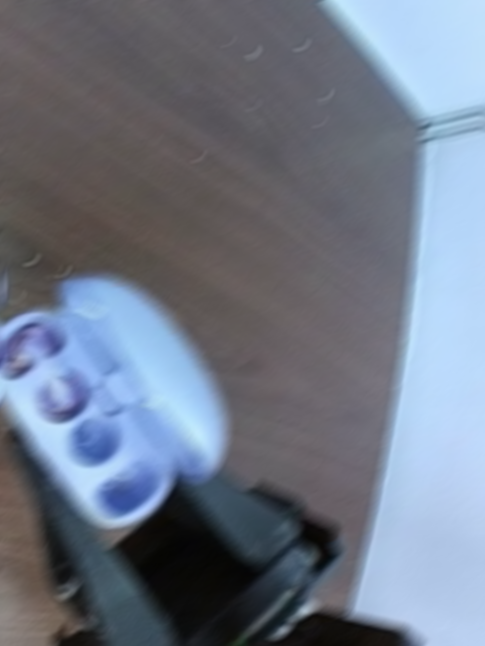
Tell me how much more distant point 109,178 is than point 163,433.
Taking point 163,433 as the reference, point 109,178 is farther away by 20.6 cm.

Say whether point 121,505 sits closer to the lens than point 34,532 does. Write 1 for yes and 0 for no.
1

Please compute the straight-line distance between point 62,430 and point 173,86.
The 3D distance between point 62,430 and point 173,86 comes to 33.0 cm.

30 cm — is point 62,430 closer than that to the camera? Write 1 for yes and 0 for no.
1

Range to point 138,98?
The depth of point 138,98 is 37.1 cm.

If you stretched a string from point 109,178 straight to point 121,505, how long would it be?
Going straight from point 109,178 to point 121,505 covers 25.8 cm.

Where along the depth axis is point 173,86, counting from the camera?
The range from the camera to point 173,86 is 39.8 cm.

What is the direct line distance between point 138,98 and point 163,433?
Between point 138,98 and point 163,433, the distance is 29.6 cm.

